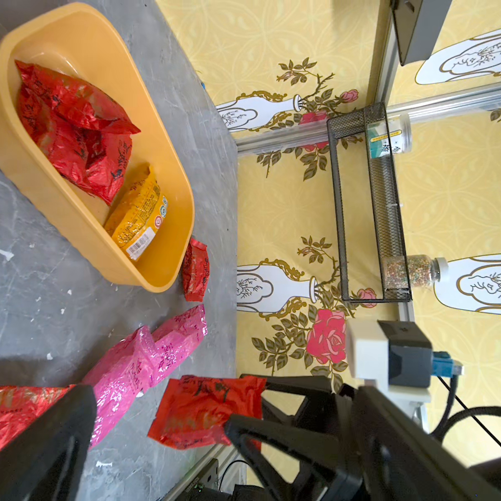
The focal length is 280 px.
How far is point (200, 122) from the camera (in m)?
0.610
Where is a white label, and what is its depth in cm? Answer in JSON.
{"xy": [138, 247], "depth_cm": 33.8}
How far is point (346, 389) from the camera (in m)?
0.242
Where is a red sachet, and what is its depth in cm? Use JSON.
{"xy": [199, 402], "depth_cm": 23.1}
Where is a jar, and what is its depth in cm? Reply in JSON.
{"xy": [427, 268], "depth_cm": 55.9}
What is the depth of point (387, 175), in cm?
66.9
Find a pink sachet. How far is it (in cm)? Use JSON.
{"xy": [140, 360], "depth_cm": 30.8}
